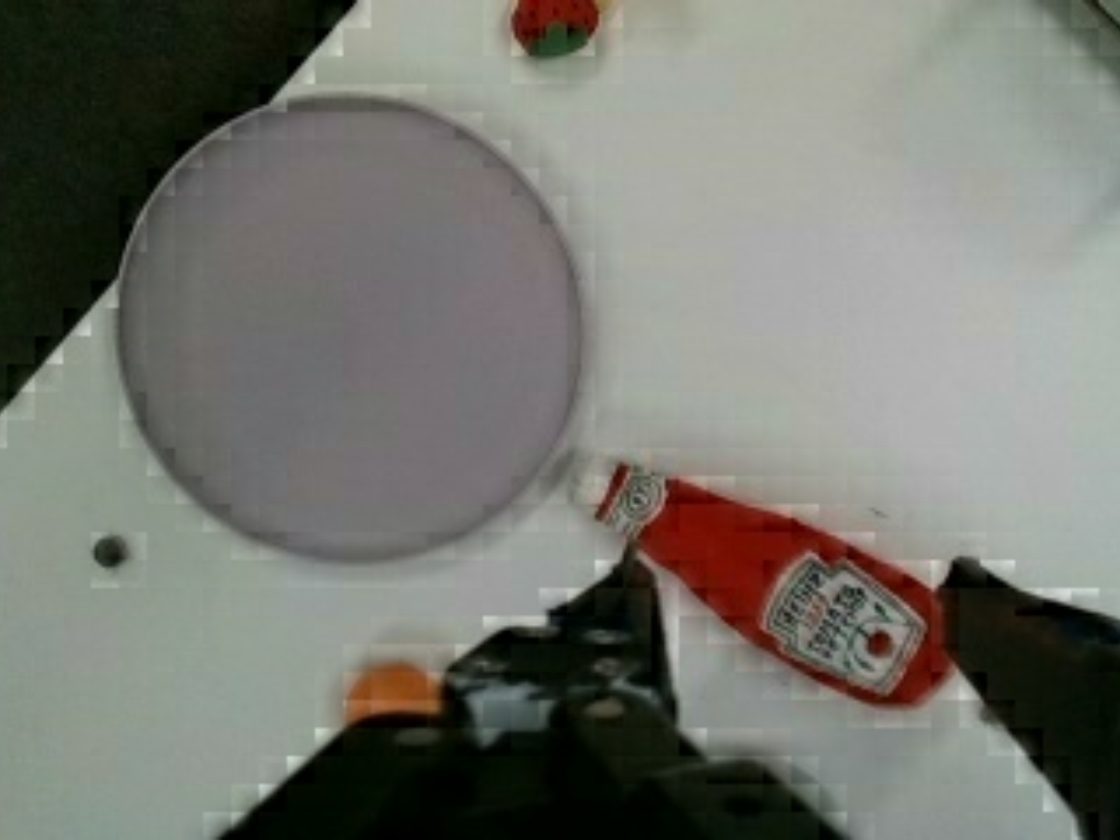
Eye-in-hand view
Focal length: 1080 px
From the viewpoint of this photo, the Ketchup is 0.543 m away.
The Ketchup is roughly 0.062 m across.
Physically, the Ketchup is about 0.210 m in length.
